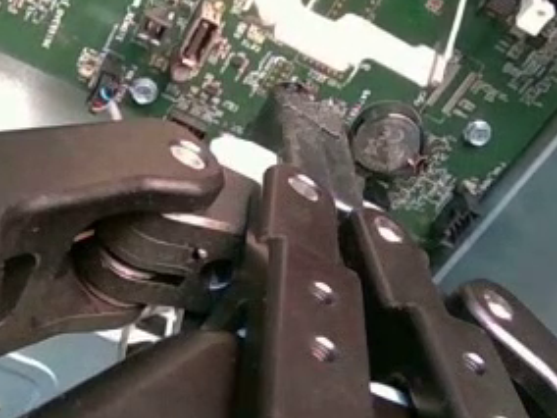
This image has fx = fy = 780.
1. Looking at this photo, is the frame plate at pixel 285,10 or the spot at pixel 16,65 farther from where the picture was taken?
spot at pixel 16,65
2. Checking: how far is the spot at pixel 114,128 from my camera right now (meters)? Number only.
0.111
3. Distance of the spot at pixel 157,199 from the lens (meters)? Number only.
0.105
